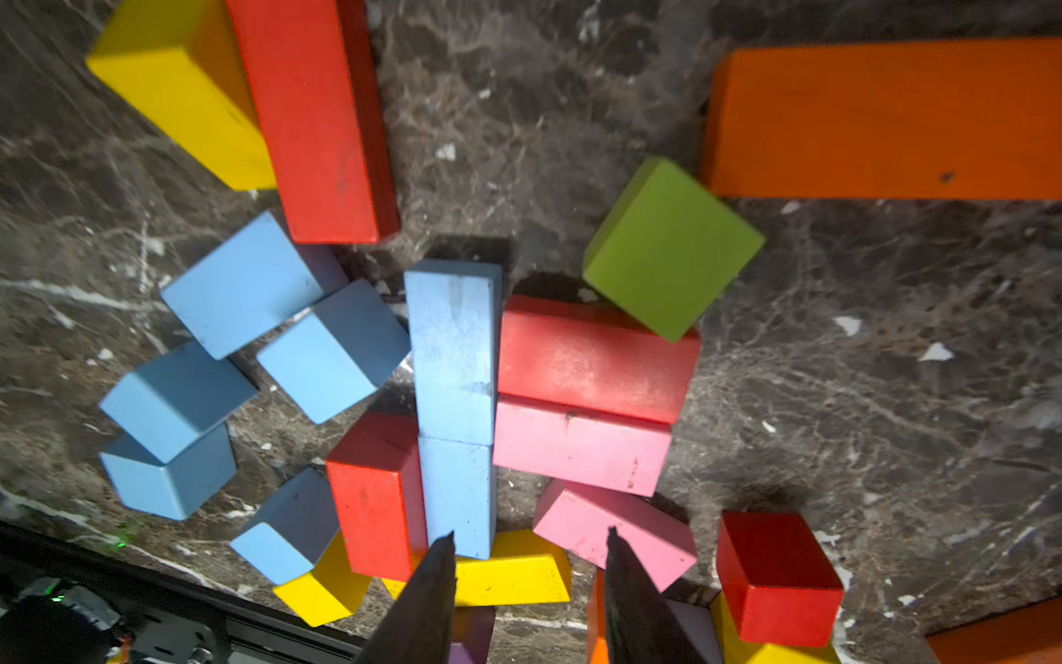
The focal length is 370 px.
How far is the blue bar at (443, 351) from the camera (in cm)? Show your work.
Actual span: about 2.9 cm
Edge pixels: (413, 350), (497, 354)
Apparent span = sqrt((497 - 413)^2 + (354 - 350)^2) = 84 px
Distance from the camera = focal length * actual span / apparent span = 370 * 2.9 / 84 = 12.8 cm
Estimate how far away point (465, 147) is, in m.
0.111
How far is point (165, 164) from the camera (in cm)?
12.8
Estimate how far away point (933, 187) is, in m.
0.086
